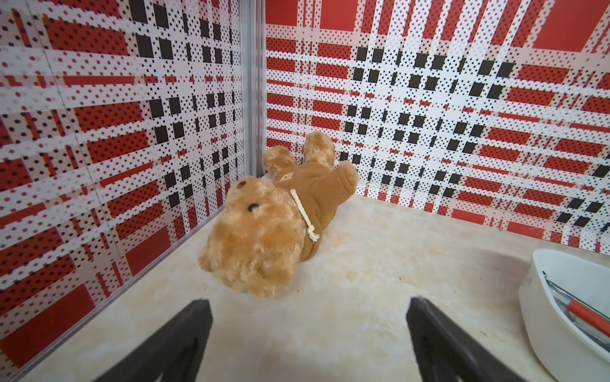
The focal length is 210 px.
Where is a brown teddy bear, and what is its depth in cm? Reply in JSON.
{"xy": [265, 234], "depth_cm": 22.7}
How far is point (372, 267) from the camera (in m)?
0.320
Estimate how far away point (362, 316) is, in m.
0.250
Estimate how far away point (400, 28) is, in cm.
39.1
